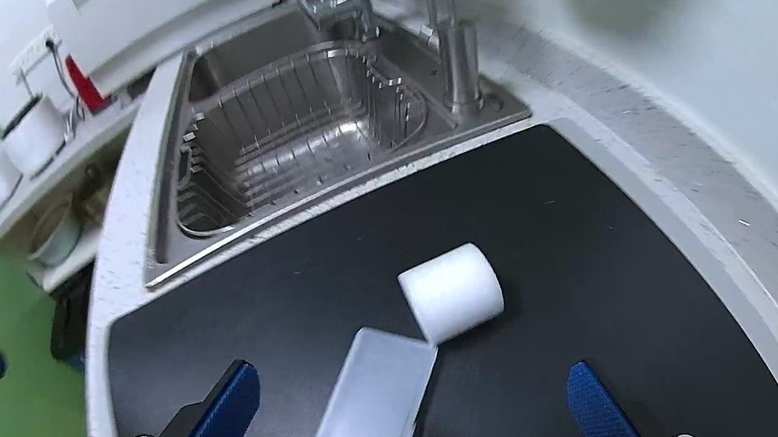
For the foam roll at pixel (452, 292), is its width over 12 centimetres? (yes/no)
Answer: no
Find the depth of the foam roll at pixel (452, 292). A rough figure will do. Spell it out.
Answer: nineteen centimetres
Please compute the straight-line distance between the plastic case at pixel (369, 422) and the foam roll at pixel (452, 292). A rough figure will do. Spell it out.
Answer: eight centimetres
